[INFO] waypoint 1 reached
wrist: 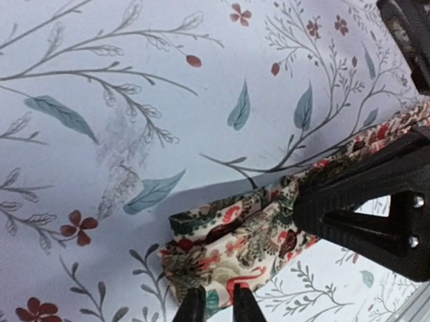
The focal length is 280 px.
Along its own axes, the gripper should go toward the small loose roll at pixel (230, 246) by 0.2 inches to the right and 0.2 inches up.
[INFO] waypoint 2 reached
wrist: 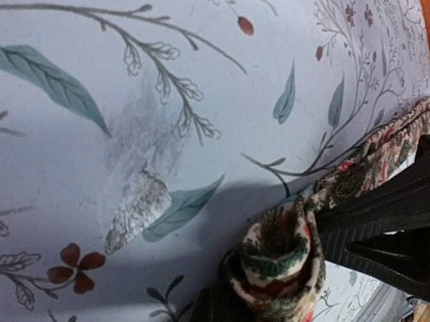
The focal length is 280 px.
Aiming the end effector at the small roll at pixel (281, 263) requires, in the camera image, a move up.
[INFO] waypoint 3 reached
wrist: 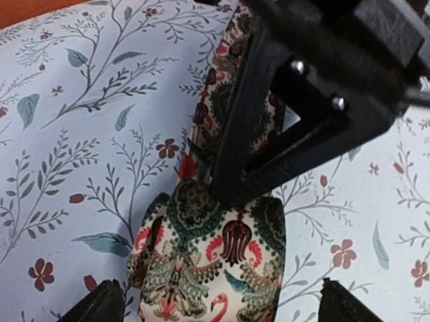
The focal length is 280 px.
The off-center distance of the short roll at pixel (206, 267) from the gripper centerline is 0.2 inches to the left.
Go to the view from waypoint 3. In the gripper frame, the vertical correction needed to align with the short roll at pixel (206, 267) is 0.4 inches up.
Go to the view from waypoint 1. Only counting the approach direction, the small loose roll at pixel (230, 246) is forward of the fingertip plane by 0.9 inches.
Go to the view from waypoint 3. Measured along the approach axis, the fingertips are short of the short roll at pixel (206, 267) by 0.2 inches.
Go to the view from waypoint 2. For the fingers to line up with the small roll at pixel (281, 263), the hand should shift 0.7 inches to the right.
